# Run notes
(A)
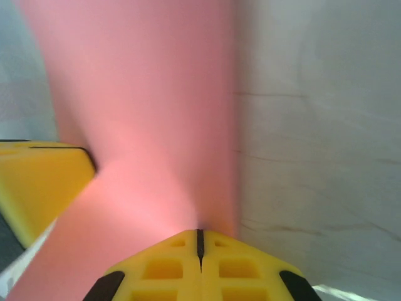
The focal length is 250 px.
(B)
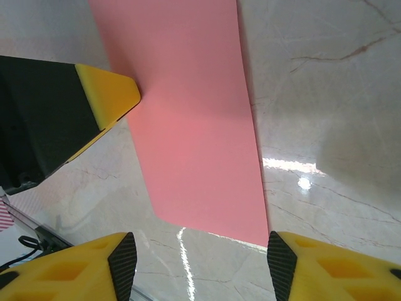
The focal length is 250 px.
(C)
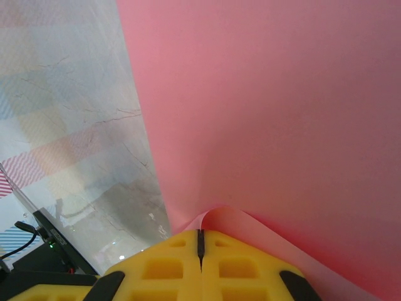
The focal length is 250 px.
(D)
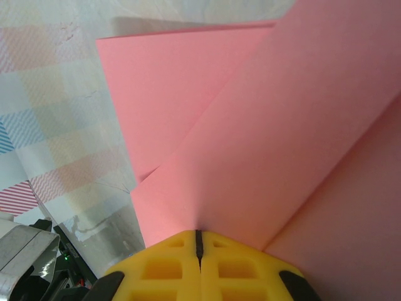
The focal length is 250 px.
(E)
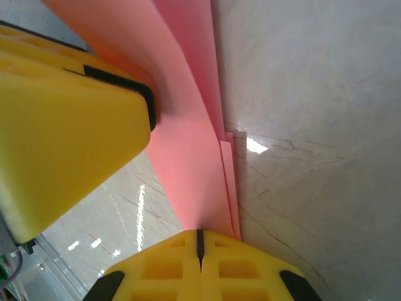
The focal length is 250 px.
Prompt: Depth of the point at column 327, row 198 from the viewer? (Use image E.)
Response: ~5.9 cm

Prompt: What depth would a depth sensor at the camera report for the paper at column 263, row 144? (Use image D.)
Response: ~6.0 cm

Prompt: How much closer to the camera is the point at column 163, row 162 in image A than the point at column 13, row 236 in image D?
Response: 3.6 cm

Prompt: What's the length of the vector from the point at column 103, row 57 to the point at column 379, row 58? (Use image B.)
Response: ~15.6 cm

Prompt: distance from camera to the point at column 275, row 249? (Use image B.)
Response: ~8.5 cm

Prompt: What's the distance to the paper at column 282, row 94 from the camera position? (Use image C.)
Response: ~5.6 cm

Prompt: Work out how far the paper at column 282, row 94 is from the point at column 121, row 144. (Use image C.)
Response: ~8.4 cm

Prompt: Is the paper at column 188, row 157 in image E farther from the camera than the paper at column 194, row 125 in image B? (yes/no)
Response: no

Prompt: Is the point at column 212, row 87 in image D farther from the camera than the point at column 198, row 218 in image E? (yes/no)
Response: no

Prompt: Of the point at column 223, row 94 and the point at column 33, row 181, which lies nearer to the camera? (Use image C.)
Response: the point at column 223, row 94

